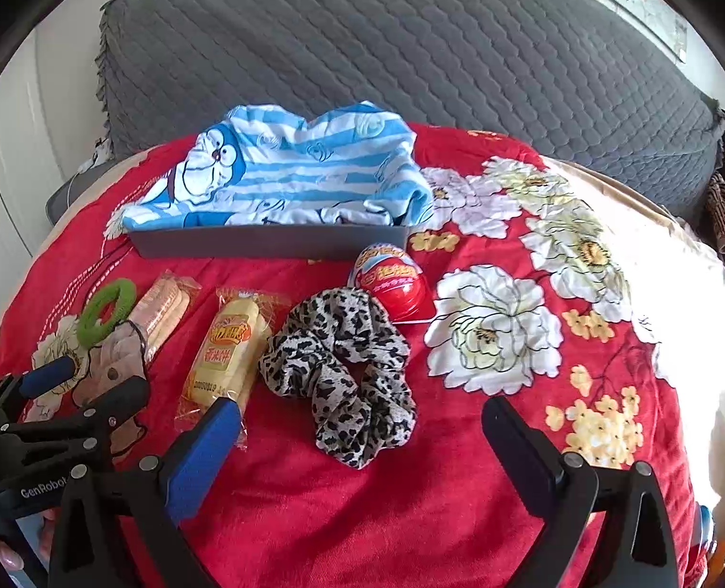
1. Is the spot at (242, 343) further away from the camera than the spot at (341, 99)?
no
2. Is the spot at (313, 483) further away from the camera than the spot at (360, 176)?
no
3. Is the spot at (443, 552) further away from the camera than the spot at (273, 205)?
no
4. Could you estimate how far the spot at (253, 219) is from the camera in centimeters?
22.8 centimetres
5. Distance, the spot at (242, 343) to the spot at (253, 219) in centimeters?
11.6 centimetres
